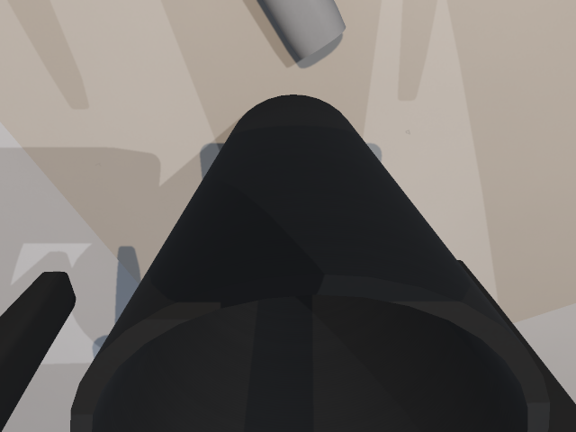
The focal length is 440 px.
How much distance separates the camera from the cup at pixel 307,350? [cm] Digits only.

12.0

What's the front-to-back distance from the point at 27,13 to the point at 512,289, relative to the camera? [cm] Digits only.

6.0

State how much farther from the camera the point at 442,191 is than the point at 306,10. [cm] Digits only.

4.7

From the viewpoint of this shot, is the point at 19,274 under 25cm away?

yep

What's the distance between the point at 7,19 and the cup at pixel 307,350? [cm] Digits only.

13.6

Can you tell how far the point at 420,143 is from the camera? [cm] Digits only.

15.9

